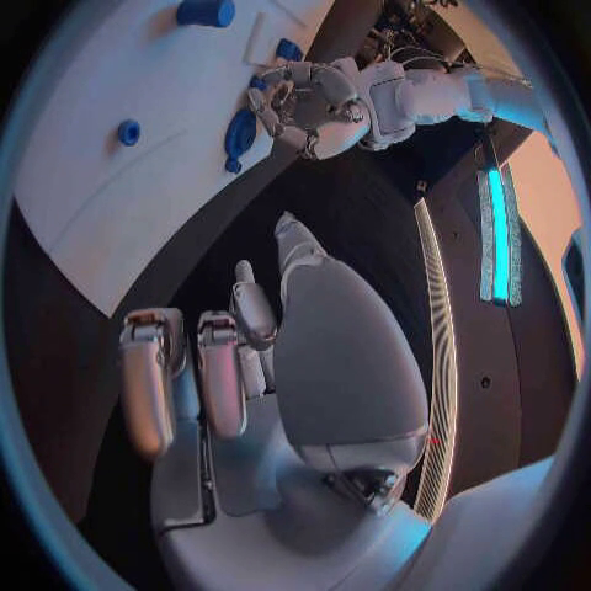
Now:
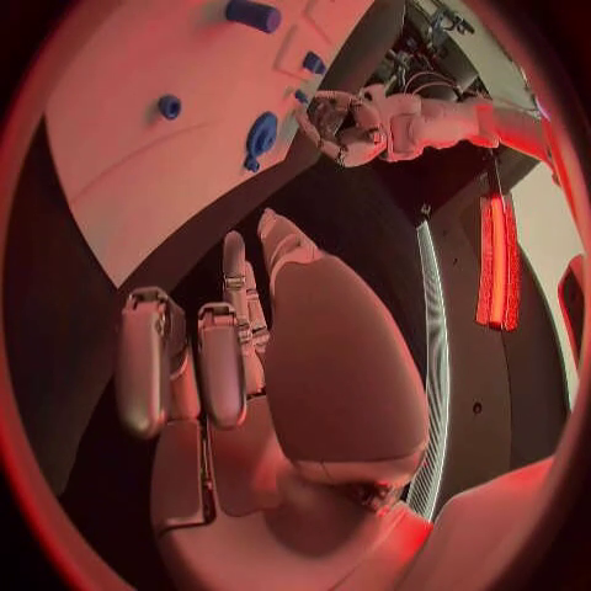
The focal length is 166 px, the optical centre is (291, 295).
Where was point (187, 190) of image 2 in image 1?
[167, 206]
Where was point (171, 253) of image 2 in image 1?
[161, 270]
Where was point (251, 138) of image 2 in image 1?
[229, 139]
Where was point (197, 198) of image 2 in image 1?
[179, 212]
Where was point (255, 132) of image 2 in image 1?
[232, 132]
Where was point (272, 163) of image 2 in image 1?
[256, 160]
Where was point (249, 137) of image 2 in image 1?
[226, 139]
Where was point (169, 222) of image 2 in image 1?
[152, 242]
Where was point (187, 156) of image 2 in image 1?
[161, 174]
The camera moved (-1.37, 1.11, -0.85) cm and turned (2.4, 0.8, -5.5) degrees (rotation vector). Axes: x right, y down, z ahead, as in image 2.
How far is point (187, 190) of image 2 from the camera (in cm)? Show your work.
Same point in image 1: (167, 206)
Lens distortion: too large to triangulate
Depth by eye ~ 15.9 cm
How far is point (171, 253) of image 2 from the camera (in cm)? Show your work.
Same point in image 1: (161, 270)
Lens distortion: too large to triangulate
Depth by eye ~ 21.2 cm
